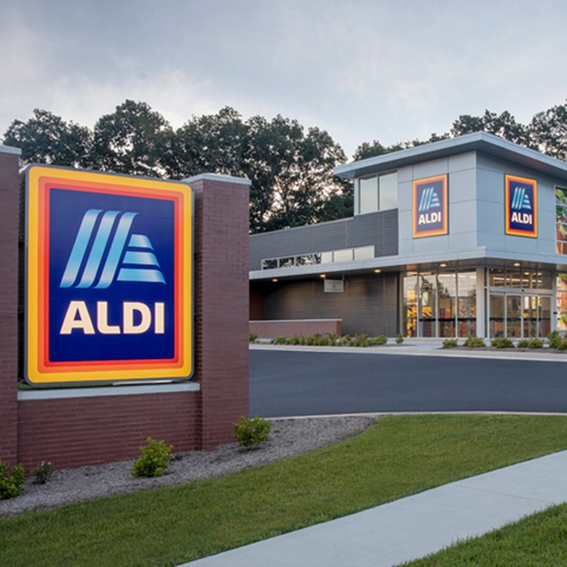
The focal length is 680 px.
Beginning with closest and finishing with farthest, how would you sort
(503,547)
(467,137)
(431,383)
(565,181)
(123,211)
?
1. (503,547)
2. (123,211)
3. (431,383)
4. (467,137)
5. (565,181)

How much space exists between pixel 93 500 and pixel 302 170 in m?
64.3

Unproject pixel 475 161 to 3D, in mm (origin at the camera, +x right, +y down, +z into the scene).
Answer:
(8597, -5498, 30391)

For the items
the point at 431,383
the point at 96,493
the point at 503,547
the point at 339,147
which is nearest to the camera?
the point at 503,547

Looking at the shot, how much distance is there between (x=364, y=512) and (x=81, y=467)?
394 centimetres

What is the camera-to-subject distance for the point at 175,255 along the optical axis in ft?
31.0

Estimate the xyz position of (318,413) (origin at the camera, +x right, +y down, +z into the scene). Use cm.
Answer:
(62, 229, 1196)

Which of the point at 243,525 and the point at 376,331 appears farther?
the point at 376,331

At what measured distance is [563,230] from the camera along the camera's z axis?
114 ft

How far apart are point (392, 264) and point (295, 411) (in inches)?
808

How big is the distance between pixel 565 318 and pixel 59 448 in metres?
32.1

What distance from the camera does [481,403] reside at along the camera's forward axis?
485 inches

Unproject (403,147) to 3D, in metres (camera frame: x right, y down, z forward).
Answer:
(11.52, -12.98, 64.81)

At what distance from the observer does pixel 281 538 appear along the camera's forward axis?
5.35m

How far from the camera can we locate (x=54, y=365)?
27.3 feet

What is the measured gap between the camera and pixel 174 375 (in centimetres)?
932

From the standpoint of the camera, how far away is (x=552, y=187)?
1355 inches

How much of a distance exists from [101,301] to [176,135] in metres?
58.2

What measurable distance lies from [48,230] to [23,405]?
2.14m

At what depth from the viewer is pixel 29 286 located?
820cm

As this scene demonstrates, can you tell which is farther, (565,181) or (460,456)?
(565,181)

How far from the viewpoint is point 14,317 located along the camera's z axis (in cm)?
788

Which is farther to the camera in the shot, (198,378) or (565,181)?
(565,181)
